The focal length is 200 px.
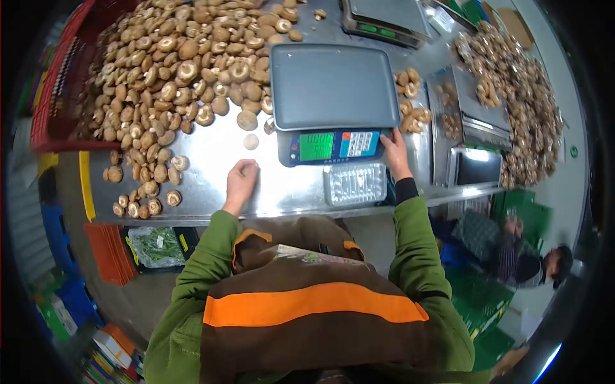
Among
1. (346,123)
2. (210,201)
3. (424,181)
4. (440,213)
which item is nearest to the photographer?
(346,123)

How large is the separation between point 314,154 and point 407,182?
0.26m

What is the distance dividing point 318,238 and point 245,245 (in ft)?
0.58

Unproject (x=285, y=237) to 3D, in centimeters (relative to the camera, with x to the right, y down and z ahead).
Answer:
(-4.4, 10.8, 39.7)

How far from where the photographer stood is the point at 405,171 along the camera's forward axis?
0.43m

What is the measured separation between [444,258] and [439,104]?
5.446 feet

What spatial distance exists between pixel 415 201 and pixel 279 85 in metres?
0.41

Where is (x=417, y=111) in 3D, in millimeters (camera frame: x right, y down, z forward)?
(377, -250, 554)

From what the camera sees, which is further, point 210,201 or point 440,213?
point 440,213

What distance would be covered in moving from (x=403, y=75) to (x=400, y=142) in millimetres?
270

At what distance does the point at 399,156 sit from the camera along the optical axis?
0.44m

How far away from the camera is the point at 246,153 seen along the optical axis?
79.08 inches

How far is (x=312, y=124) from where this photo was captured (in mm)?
449

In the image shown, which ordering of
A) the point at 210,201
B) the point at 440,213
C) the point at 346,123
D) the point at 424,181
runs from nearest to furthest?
the point at 346,123
the point at 210,201
the point at 424,181
the point at 440,213

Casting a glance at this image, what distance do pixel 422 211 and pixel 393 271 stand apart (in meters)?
0.14

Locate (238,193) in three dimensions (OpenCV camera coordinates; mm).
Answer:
(-152, 17, 421)

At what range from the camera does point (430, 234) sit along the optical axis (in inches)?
13.57

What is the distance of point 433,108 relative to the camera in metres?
0.59

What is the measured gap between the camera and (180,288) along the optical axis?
0.912 ft

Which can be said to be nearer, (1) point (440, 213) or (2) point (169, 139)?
(2) point (169, 139)

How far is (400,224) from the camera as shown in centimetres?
39.5

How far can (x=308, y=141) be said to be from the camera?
1.635 ft

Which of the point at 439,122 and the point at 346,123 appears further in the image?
the point at 439,122
